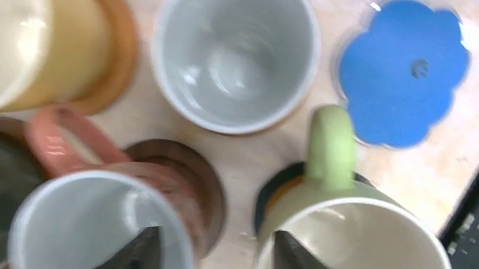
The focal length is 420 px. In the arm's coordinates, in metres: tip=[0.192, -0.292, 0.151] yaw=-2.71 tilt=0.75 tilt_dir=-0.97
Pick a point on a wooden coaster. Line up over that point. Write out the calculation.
Wooden coaster: at (96, 99)
Spot straight below the gripper: (246, 190)
Error right in the picture ≈ -0.095 m
Error up in the picture ≈ 0.059 m
Picture right, in the arm's axes = (cos(yaw), sin(yaw)) = (cos(-2.71), sin(-2.71)) = (-0.908, -0.418)
Picture up, in the arm's axes = (-sin(yaw), cos(yaw)) = (0.418, -0.908)
Move = error right * picture right + error up * picture up = -0.095 * (-0.908, -0.418) + 0.059 * (0.418, -0.908) = (0.111, -0.014) m
Goal = tip + move = (0.192, -0.292) + (0.111, -0.014) = (0.303, -0.306) m
Length of the move = sqrt(0.111^2 + (-0.014)^2) = 0.112 m
Lined up before the move (within 0.02 m)? 0.112 >= 0.02, so no
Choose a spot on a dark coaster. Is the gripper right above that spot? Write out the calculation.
Dark coaster: at (168, 153)
Spot straight below the gripper: (246, 190)
Error right in the picture ≈ -0.049 m
Error up in the picture ≈ 0.025 m
Picture right, in the arm's axes = (cos(yaw), sin(yaw)) = (cos(-2.71), sin(-2.71)) = (-0.908, -0.418)
Picture up, in the arm's axes = (-sin(yaw), cos(yaw)) = (0.418, -0.908)
Move = error right * picture right + error up * picture up = -0.049 * (-0.908, -0.418) + 0.025 * (0.418, -0.908) = (0.055, -0.002) m
Goal = tip + move = (0.192, -0.292) + (0.055, -0.002) = (0.247, -0.294) m
Length of the move = sqrt(0.055^2 + (-0.002)^2) = 0.055 m
Lined up (within 0.02 m)? 0.055 >= 0.02, so no
